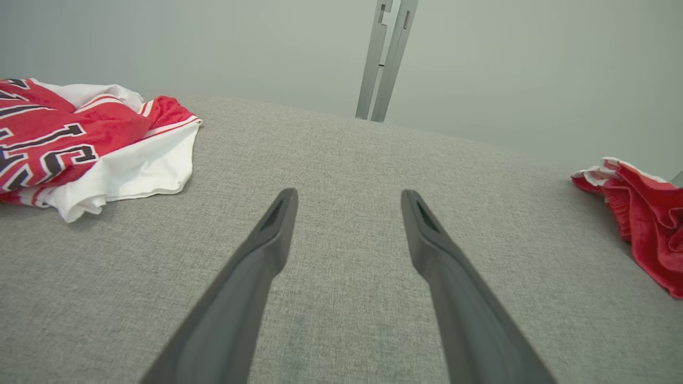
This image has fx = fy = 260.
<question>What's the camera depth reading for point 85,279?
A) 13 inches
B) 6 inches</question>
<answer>B)</answer>
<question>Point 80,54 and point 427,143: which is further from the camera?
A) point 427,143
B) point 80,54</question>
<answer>B)</answer>
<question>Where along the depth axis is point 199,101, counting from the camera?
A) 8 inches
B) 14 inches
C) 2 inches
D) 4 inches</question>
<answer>B)</answer>
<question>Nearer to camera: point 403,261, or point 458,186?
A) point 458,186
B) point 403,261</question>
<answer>B)</answer>
